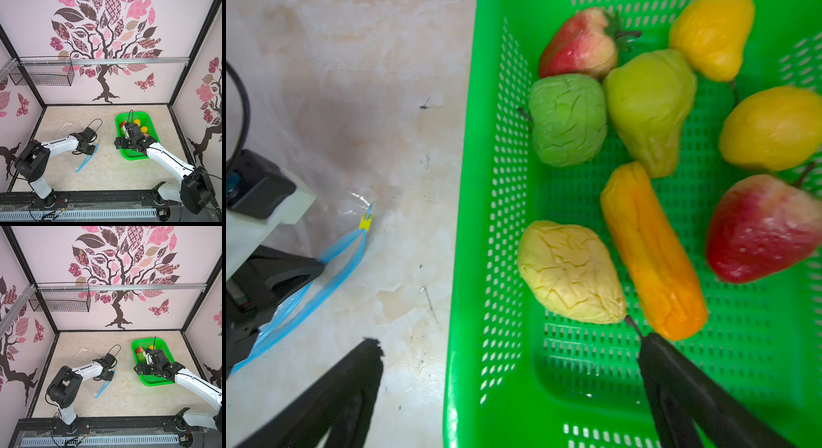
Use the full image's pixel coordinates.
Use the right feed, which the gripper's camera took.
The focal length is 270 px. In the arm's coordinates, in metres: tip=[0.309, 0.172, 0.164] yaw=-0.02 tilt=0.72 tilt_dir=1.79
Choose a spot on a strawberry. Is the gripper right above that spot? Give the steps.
Strawberry: at (766, 225)
Going straight down, the gripper lands at: (535, 306)
Offset right in the image ≈ 0.148 m
Offset up in the image ≈ 0.048 m
Image right, in the arm's axes = (cos(yaw), sin(yaw)) = (cos(-0.02), sin(-0.02)) = (1.000, -0.020)
Image up, in the arm's axes = (-sin(yaw), cos(yaw)) = (0.020, 1.000)
Move = offset right * image right + offset up * image up = 0.148 * (1.000, -0.020) + 0.048 * (0.020, 1.000) = (0.149, 0.045) m
New position = tip + move = (0.309, 0.172) + (0.149, 0.045) = (0.458, 0.217) m
Length of the move = sqrt(0.149^2 + 0.045^2) = 0.156 m
Lined up (within 0.02 m)? 0.156 >= 0.02, so no
